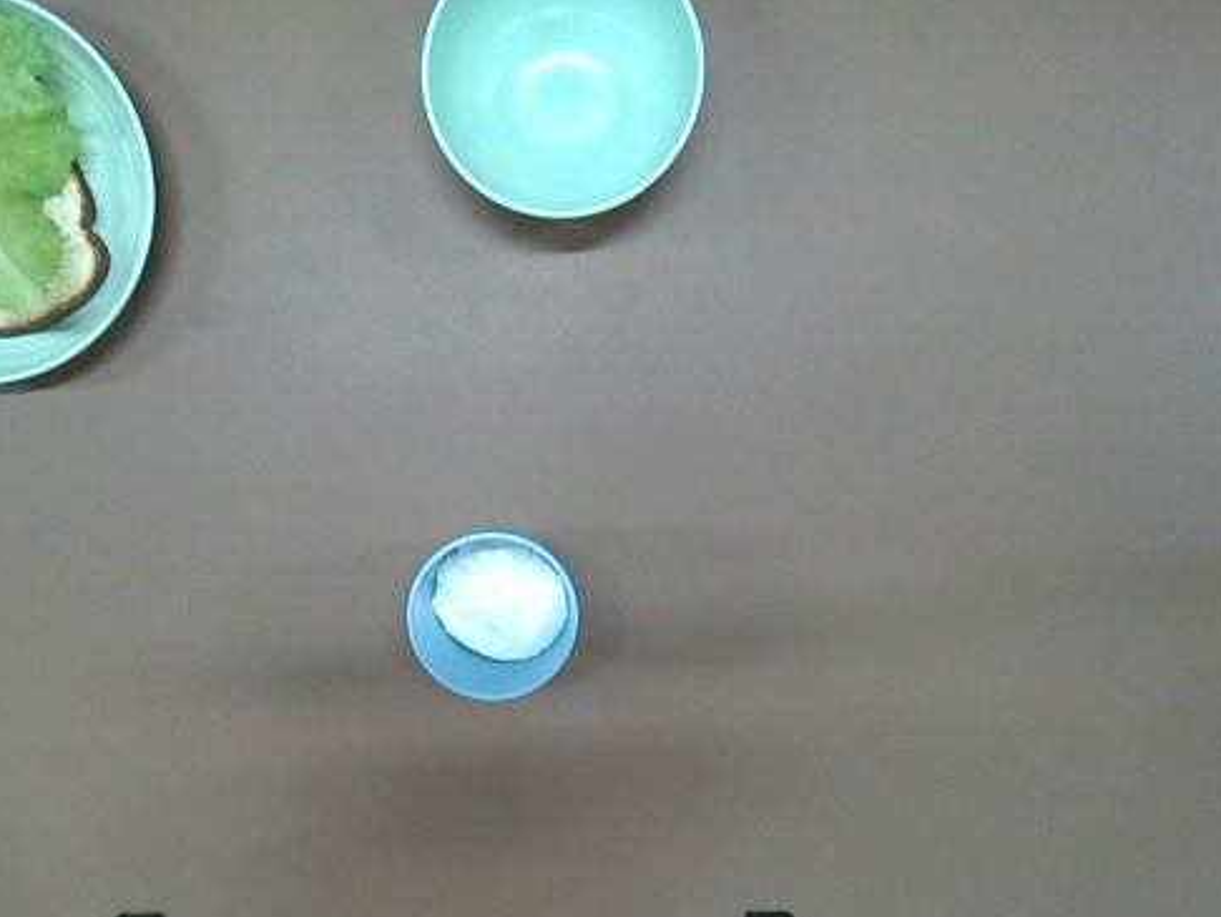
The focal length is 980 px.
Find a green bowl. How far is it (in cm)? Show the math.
Pixel: (558, 54)
Endpoints: (423, 85), (702, 85)
Size in pixels = 702 - 423 = 279 px
Actual size ~ 13.6 cm
Distance from the camera = focal length * actual size / size in pixels = 980 * 13.6 / 279 = 47.8 cm
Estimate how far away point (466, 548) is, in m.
0.534
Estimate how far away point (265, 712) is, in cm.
56.2
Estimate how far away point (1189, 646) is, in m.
0.550
